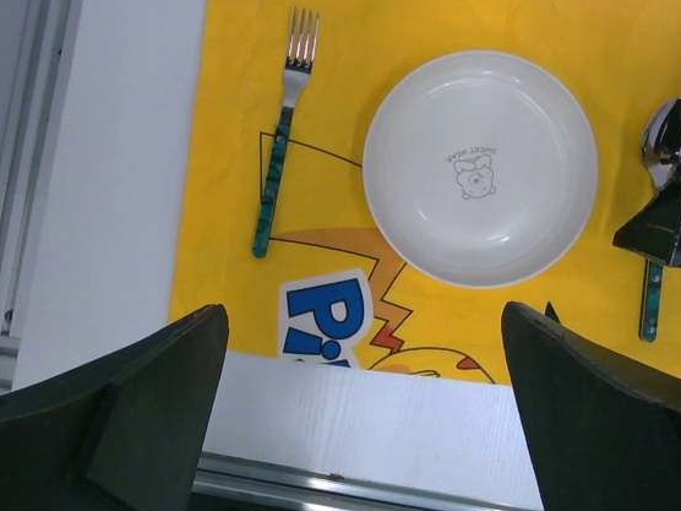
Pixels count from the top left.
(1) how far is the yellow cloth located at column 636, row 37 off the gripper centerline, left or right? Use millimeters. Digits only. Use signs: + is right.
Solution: +242
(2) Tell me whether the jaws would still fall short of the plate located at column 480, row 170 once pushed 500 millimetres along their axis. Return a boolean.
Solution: False
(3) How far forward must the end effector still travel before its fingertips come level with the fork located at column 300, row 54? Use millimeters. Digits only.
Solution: 317
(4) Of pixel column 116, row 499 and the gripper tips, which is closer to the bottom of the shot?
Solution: Pixel column 116, row 499
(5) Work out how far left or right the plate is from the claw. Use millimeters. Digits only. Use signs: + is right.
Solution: +102
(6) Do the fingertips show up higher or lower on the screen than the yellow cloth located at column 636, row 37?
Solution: Lower
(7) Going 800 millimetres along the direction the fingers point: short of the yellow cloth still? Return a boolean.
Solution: False
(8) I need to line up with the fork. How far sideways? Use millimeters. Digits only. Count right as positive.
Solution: -56
